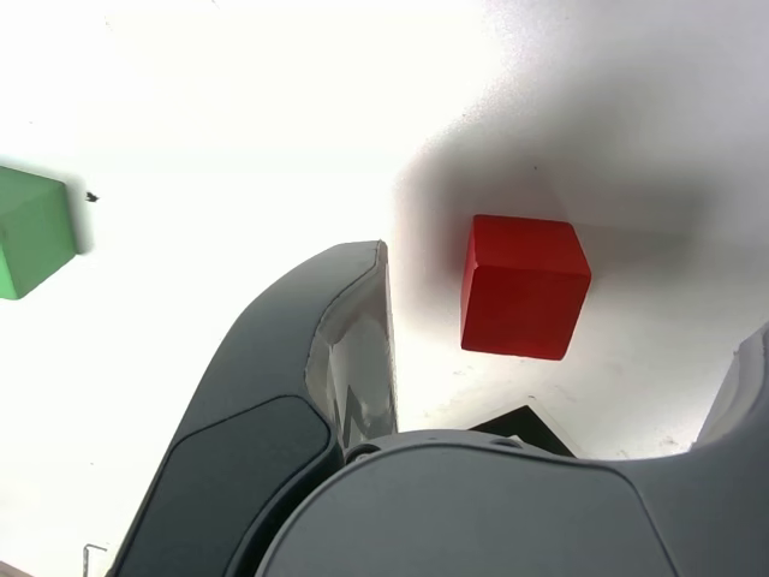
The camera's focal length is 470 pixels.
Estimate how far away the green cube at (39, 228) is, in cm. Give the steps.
Physical span ≈ 4.8 cm
Endpoints: (39, 176), (39, 284)
Span in pixels = 284 - 176 = 108 px
Distance from the camera = focal length × physical span / span in pixels = 470 × 4.8 / 108 = 20.9 cm
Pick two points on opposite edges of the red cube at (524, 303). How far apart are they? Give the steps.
Physical span ≈ 5.5 cm
Endpoints: (518, 356), (534, 219)
Span in pixels = √((534 - 518)² + (356 - 219)²) = 138 px
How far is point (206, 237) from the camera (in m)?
0.217
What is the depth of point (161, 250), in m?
0.225
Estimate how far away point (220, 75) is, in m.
0.174
